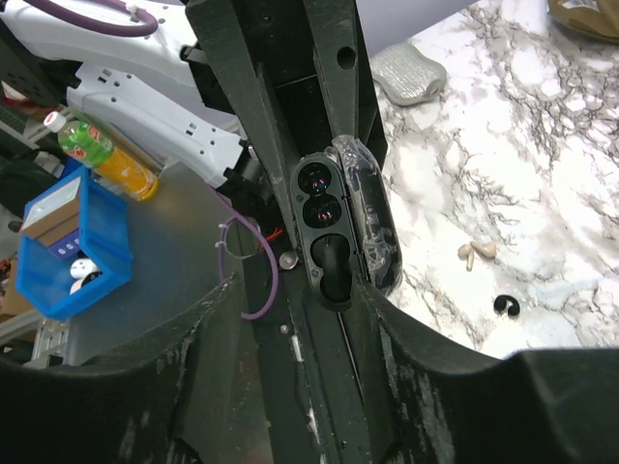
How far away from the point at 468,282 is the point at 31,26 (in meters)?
0.507

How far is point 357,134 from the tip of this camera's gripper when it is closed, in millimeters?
70

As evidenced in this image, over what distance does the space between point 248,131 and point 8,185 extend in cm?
226.8

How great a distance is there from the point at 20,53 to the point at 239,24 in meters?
0.316

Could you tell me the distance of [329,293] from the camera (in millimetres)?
156

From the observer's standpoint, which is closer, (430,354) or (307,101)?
(430,354)

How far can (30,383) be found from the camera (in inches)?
1.62

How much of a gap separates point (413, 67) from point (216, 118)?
1.313ft

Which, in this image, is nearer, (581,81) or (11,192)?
(581,81)

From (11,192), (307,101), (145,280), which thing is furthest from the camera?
(11,192)

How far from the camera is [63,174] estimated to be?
2096 millimetres

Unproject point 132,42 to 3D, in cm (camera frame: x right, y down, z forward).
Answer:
(-15.1, -16.1, 31.6)

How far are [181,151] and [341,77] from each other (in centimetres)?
34.8

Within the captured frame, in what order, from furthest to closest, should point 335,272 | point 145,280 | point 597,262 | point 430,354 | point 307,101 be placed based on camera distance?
point 145,280 → point 597,262 → point 307,101 → point 335,272 → point 430,354

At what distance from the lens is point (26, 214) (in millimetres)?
722

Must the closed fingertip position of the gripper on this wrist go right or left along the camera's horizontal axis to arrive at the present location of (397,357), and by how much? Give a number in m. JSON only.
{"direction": "right", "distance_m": 0.022}

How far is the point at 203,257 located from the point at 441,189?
15.51 inches

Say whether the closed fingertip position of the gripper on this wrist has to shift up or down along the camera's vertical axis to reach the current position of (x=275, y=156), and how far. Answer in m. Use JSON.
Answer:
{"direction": "up", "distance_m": 0.054}

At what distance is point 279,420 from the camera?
1.528ft

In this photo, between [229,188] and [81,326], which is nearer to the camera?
[229,188]

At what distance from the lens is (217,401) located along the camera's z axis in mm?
104

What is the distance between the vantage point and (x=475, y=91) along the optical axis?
574 millimetres

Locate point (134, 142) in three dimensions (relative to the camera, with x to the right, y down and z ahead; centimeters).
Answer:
(-35.3, -18.2, 75.1)

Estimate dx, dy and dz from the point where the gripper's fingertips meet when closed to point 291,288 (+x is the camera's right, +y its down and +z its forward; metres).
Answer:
(-0.023, 0.058, 0.396)

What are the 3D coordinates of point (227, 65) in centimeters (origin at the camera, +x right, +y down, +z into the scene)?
(-3.8, -7.5, 16.8)

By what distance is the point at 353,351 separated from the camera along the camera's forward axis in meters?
0.470

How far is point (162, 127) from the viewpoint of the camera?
1.457 ft
